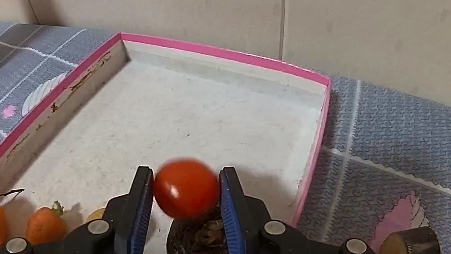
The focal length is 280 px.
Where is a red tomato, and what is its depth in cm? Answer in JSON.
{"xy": [186, 189], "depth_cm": 10.7}
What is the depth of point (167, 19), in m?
0.273
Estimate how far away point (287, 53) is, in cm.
23.1
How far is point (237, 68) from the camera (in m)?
0.198
